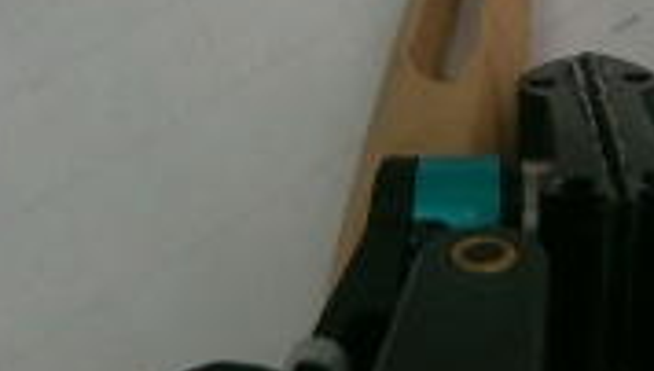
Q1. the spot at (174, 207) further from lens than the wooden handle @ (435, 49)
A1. Yes

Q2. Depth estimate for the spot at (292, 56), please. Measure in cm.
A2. 12.6 centimetres or so.

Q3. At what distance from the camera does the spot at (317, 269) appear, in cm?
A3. Somewhere near 11.5 centimetres.

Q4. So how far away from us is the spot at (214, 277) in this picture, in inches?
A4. Somewhere near 4.7 inches.

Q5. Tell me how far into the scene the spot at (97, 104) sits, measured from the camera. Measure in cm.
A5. Somewhere near 13.3 centimetres.

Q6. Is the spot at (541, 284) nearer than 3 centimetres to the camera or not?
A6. No

